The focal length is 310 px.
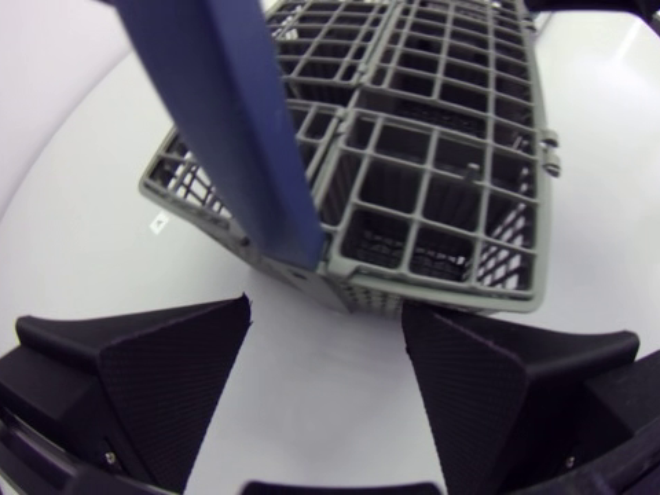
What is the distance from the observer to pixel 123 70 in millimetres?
361

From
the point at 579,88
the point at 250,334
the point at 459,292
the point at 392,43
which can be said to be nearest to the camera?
the point at 459,292

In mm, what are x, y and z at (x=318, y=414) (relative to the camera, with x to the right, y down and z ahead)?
(-8, 107, 178)

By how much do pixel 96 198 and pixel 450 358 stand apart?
0.358 metres

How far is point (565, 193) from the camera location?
0.199 metres

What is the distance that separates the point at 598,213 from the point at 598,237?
0.073 feet

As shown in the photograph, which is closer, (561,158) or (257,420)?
(257,420)

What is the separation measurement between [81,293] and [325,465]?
267 millimetres

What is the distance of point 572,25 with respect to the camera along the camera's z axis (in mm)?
272

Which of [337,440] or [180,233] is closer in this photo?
[337,440]

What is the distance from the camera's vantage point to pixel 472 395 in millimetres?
57

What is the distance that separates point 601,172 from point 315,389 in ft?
0.986

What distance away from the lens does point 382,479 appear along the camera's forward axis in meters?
0.158

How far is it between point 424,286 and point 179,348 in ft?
0.218

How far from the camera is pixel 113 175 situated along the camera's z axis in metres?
0.277

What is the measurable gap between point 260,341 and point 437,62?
7.49 inches

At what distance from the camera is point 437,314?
0.257 feet

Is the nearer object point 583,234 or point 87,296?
point 583,234

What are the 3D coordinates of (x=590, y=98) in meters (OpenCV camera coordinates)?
(0.291, -0.160, 0.225)

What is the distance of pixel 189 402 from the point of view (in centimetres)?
6.7

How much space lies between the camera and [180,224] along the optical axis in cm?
23.9

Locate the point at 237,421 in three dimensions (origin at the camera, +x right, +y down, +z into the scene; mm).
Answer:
(-63, 119, 183)

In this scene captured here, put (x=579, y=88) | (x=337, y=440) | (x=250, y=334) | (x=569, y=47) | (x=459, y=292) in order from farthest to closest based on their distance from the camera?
(x=569, y=47) > (x=579, y=88) > (x=250, y=334) > (x=337, y=440) > (x=459, y=292)
